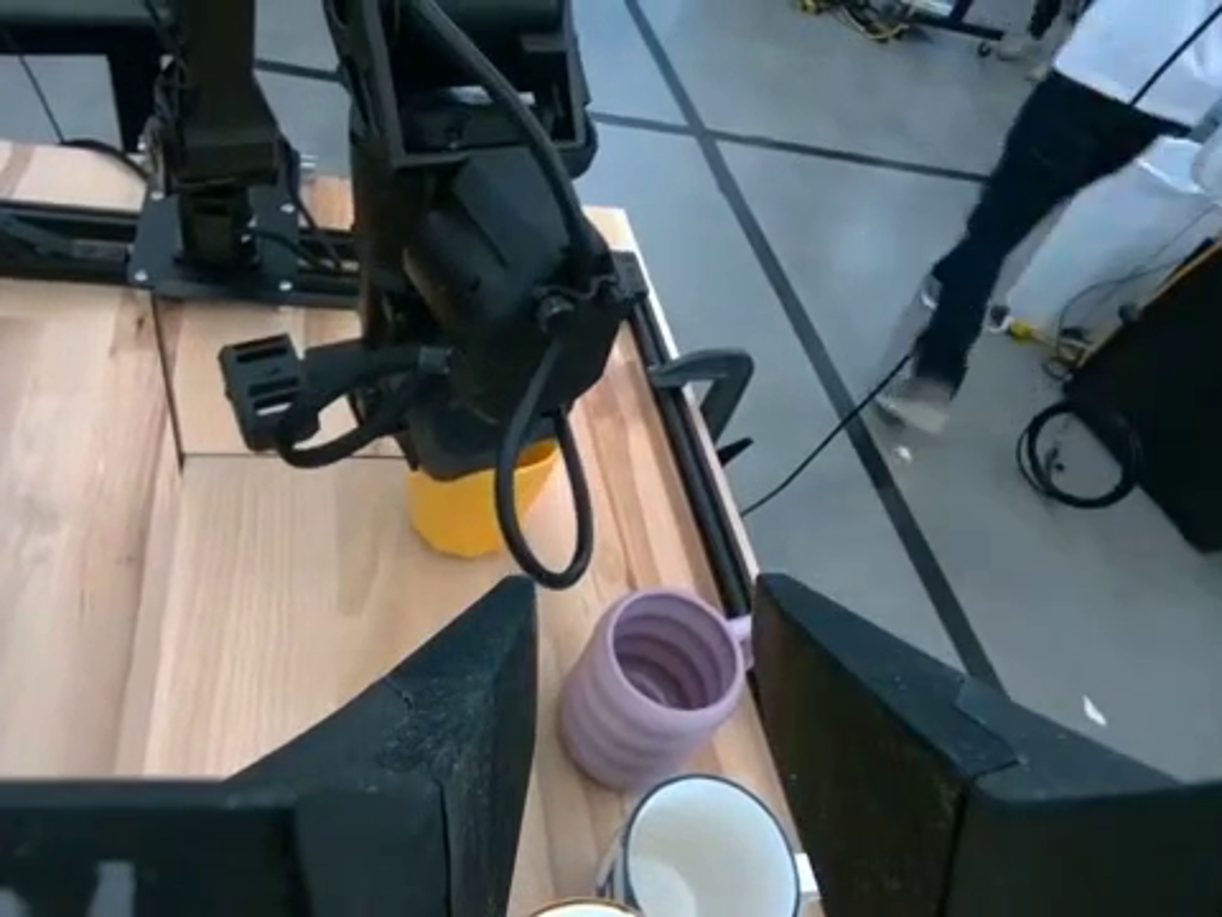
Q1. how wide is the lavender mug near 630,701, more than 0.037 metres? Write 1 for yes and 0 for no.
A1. 1

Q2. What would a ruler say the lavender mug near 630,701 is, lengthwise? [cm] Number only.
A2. 12.0

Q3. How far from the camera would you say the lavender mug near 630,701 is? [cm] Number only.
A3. 43.7

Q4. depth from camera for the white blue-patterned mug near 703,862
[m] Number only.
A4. 0.429

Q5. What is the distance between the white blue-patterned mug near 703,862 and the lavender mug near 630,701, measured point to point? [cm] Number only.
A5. 9.1

